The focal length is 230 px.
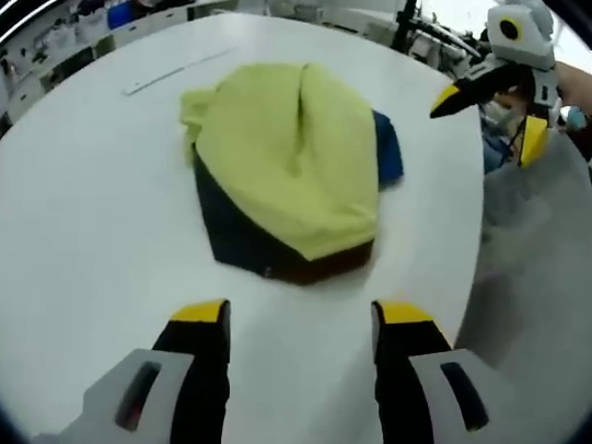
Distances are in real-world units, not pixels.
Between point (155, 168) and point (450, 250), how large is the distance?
1.040ft

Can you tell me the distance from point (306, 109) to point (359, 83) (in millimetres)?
266

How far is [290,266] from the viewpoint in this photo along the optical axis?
6.56 inches

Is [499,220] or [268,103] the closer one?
[268,103]

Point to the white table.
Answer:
[73, 232]

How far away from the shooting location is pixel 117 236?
168 mm

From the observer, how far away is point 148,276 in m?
0.156

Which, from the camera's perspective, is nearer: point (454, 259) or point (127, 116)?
point (454, 259)

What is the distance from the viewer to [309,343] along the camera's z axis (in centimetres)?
14.6

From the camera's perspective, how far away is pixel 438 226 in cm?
20.8

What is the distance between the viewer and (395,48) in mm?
710

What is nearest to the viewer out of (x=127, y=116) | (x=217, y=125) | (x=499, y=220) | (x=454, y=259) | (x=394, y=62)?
(x=217, y=125)

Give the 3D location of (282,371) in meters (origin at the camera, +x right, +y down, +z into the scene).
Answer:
(-0.009, 0.102, 0.134)

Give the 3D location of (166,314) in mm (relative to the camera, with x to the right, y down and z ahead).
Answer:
(-96, 70, 144)

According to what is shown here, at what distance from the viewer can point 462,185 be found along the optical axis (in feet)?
0.812

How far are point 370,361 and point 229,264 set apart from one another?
0.129 meters

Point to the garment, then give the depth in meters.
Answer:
[291,172], 0.164 meters

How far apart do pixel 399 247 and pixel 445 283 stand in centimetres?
5.9

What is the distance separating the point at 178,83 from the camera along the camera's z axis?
0.316 m
